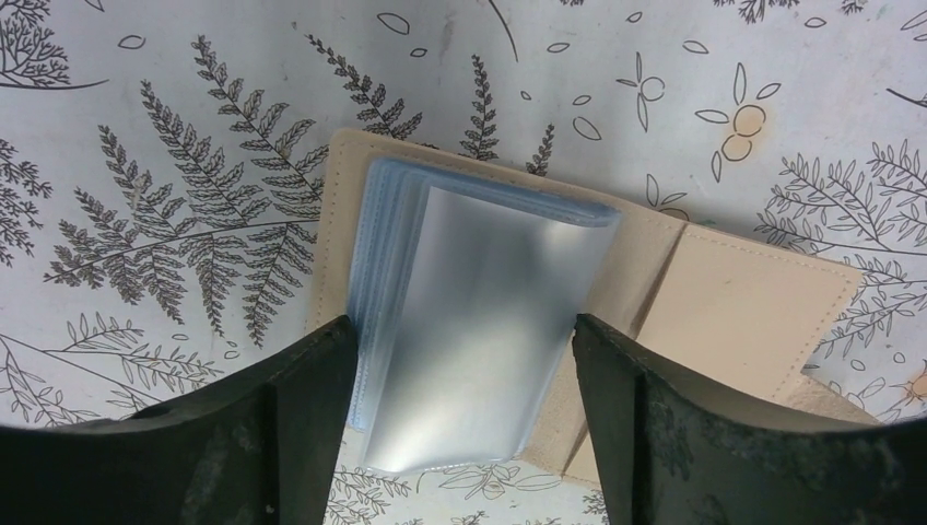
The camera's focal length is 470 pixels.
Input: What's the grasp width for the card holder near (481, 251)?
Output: 6.6 cm
